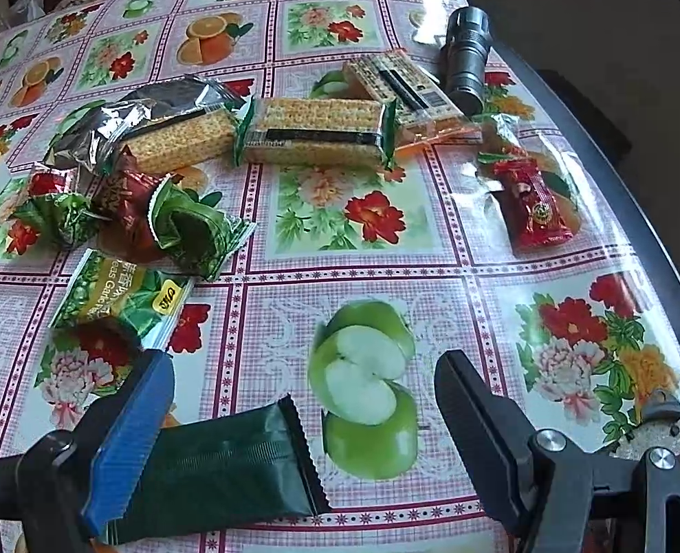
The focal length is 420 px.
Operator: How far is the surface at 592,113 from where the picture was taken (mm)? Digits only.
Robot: 909
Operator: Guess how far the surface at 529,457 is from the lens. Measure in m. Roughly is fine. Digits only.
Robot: 0.07
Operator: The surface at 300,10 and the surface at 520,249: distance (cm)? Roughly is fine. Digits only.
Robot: 34
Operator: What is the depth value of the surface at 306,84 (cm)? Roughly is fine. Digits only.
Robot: 35
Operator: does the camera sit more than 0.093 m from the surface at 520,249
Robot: Yep
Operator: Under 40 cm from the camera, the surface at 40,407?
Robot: Yep
